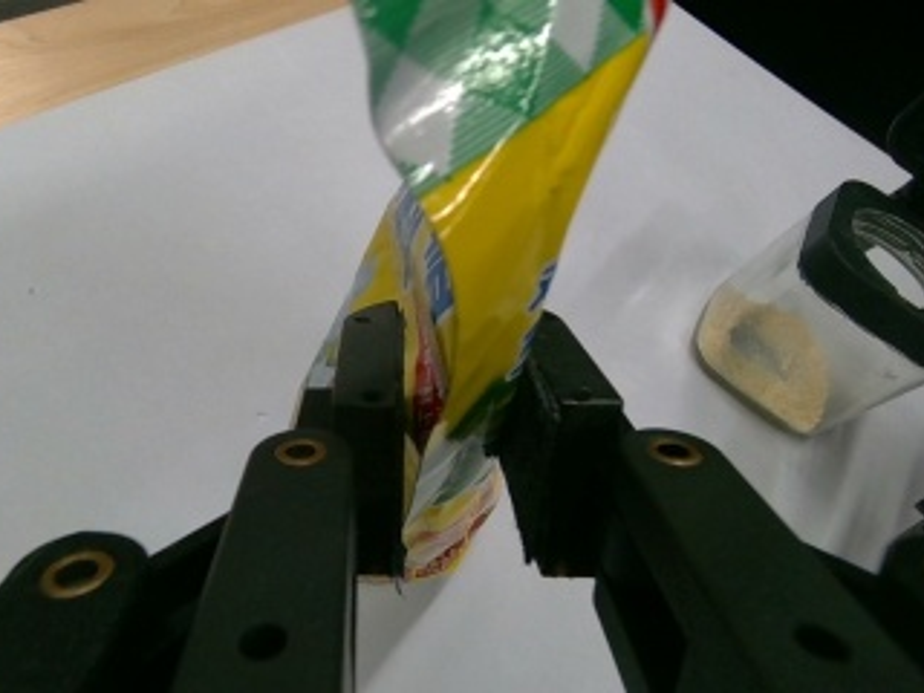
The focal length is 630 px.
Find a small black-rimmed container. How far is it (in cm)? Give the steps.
Pixel: (850, 316)
Edge pixels: (780, 239), (905, 391)
Size in pixels = √((905 − 780)² + (391 − 239)²) = 197 px
Real size ≈ 7.8 cm
Distance from the camera = focal length × real size ÷ size in pixels = 630 × 7.8 ÷ 197 = 24.9 cm
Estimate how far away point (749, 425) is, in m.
0.290
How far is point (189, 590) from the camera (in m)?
0.067
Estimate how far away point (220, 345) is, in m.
0.230
